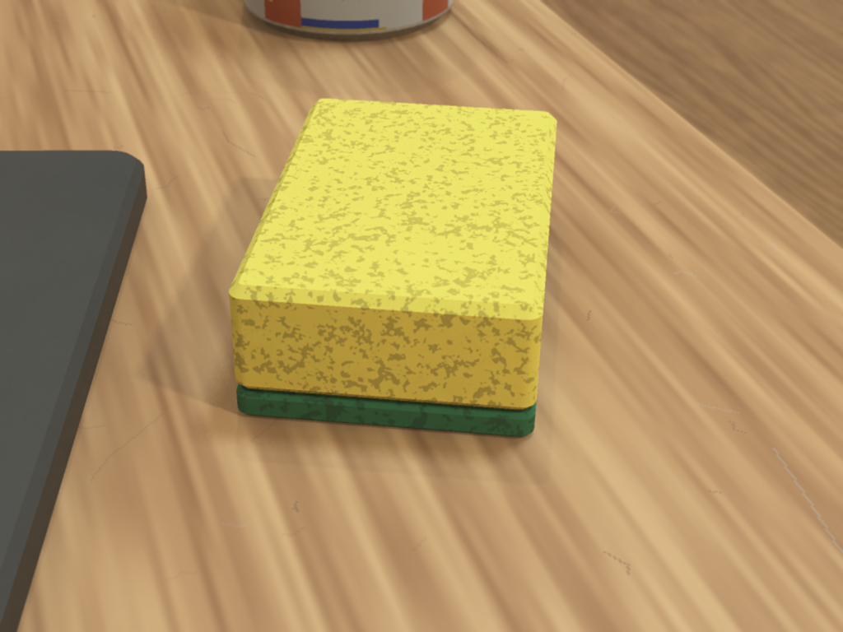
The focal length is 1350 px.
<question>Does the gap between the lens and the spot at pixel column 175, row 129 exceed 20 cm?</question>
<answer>Yes</answer>
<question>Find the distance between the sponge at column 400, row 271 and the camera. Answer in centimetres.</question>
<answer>26.2 cm</answer>
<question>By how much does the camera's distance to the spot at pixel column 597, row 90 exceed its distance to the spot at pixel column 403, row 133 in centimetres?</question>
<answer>9.9 cm</answer>
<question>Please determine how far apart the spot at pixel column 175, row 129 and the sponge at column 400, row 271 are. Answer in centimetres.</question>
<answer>14.8 cm</answer>
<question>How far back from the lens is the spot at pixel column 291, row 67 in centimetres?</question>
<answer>42.5 cm</answer>
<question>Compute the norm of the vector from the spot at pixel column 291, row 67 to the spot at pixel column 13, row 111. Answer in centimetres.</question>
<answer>8.6 cm</answer>
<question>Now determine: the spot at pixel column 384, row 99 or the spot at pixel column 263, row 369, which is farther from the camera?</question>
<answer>The spot at pixel column 384, row 99</answer>
